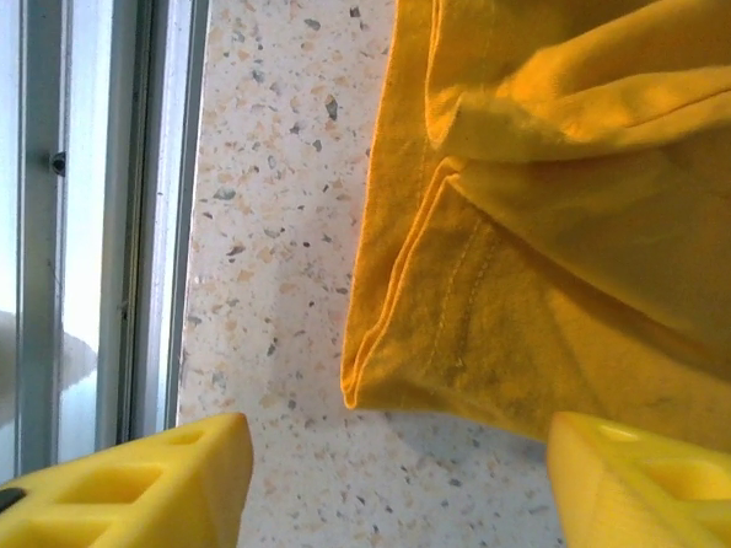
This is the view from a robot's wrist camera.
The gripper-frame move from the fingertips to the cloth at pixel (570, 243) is 4 centimetres right, 2 centimetres up and 4 centimetres forward.
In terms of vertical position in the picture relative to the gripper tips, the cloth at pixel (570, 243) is further up.
